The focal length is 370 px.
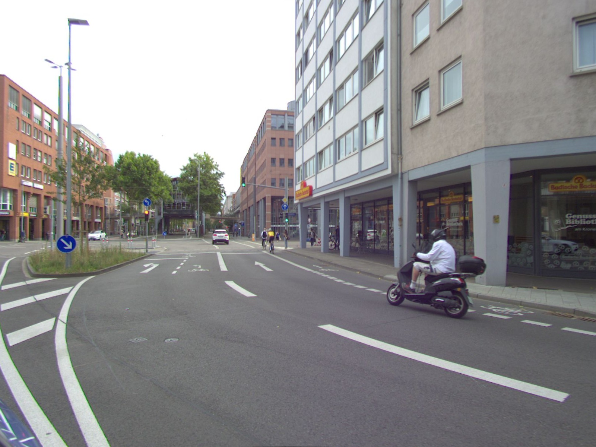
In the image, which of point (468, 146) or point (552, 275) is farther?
point (552, 275)

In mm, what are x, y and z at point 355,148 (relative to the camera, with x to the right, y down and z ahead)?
(3053, -3855, 19641)

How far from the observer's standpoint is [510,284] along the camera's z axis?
20.6 feet

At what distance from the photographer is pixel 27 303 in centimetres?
773

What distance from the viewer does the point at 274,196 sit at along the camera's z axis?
2311 inches

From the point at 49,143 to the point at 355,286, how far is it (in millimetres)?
71028

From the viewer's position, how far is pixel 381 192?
762 inches

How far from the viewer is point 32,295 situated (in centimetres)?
861

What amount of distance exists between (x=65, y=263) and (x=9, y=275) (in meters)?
1.84

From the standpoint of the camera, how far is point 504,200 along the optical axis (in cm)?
1008

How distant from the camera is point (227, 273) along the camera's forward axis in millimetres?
13568

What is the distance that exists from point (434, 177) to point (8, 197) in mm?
60714

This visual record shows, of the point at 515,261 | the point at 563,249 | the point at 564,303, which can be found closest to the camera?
the point at 515,261

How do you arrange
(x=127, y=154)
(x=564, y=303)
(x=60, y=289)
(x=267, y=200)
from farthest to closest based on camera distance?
(x=127, y=154), (x=267, y=200), (x=60, y=289), (x=564, y=303)

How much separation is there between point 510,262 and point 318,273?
8.71 meters

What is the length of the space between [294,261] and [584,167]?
1346cm

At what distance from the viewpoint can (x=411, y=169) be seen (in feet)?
46.4

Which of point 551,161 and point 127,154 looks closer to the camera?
point 551,161

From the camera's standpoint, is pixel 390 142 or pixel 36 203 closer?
pixel 390 142

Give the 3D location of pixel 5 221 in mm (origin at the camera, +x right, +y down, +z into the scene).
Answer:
(-42481, -239, 53210)

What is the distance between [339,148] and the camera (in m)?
21.5

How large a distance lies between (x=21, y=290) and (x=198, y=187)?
224 ft

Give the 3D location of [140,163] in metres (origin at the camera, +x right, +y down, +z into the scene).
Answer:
(-28.40, -10.56, 66.65)
